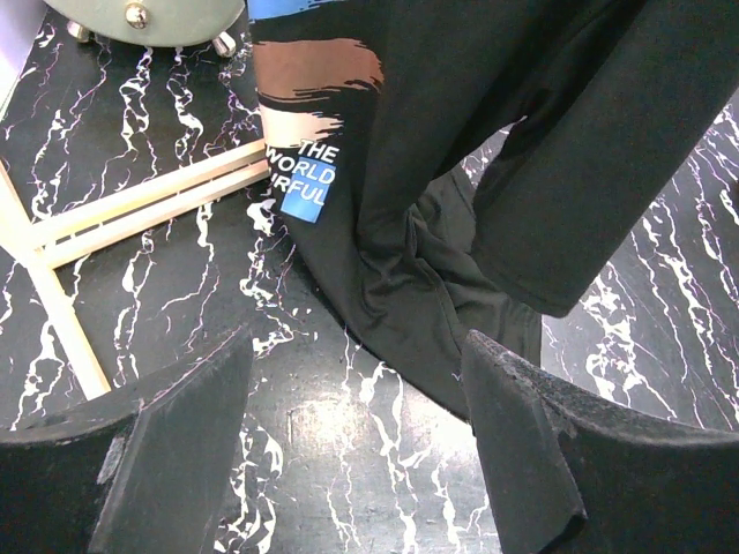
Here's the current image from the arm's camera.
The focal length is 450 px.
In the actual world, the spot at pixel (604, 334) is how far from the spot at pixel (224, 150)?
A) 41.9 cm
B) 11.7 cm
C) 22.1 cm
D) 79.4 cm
A) 41.9 cm
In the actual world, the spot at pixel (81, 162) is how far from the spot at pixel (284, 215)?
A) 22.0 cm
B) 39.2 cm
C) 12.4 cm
A) 22.0 cm
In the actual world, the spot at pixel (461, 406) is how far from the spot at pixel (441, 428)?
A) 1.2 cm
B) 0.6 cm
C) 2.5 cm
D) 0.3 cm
C) 2.5 cm
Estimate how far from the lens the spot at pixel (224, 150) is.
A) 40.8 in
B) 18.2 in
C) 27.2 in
B) 18.2 in
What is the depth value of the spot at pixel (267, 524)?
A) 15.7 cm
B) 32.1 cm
B) 32.1 cm
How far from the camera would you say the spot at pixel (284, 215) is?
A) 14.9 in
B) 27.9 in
A) 14.9 in
